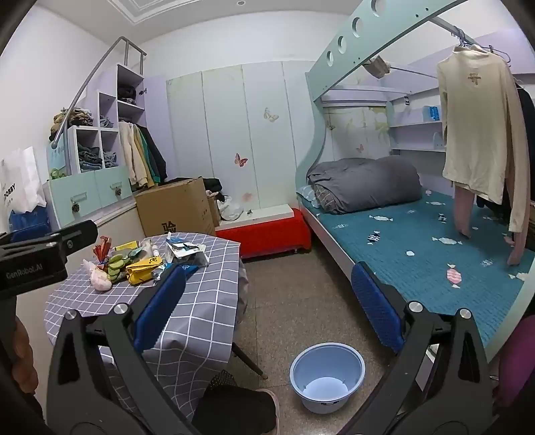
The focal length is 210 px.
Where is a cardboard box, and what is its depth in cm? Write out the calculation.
Position in the image: (212, 201)
Edge pixels: (211, 197), (218, 226)
Span in the image = √((218 - 211)² + (226 - 197)²) = 30 px
Physical span ≈ 24.6 cm
Depth = focal length × physical span / span in the image = 210 × 24.6 / 30 = 172.2 cm
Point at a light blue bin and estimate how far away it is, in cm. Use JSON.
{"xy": [327, 372], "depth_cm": 63.0}
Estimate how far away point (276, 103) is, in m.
1.801
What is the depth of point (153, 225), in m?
1.266
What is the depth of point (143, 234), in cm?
128.3
